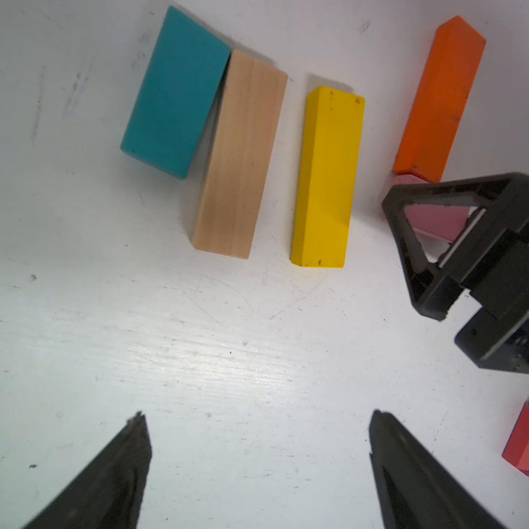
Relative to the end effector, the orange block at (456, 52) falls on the right.
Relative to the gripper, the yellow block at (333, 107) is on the right.
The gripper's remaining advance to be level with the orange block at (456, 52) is 5.8 inches.
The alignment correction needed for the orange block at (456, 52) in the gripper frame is 4.4 inches right and 4.4 inches up.
